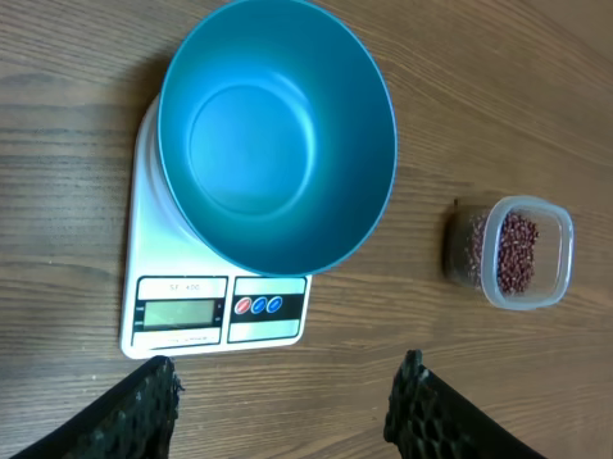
L/R offset to the blue bowl at (280, 141) from the tips? In meters, please. Return JSON. Count left as positive. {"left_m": 0.008}
Measure how far the scale at (203, 307) is from the gripper's fingertips. In meters, please. Return JSON. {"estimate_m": 0.230}
With 0.3 meters more along my pointing direction, would I still be short of the blue bowl at (280, 141)? Return JSON. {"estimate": false}
